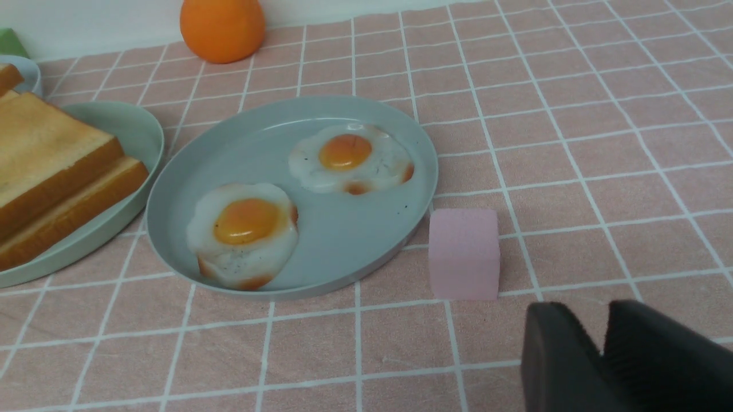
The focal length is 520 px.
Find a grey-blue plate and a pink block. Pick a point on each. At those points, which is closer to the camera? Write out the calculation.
Grey-blue plate: pixel (355, 228), depth ≈ 31.7 cm
Pink block: pixel (464, 255), depth ≈ 25.0 cm
Comparison: 25.0 < 31.7
Closer to the camera: pink block
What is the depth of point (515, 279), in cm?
28.0
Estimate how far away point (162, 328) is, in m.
0.29
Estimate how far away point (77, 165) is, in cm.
33.6
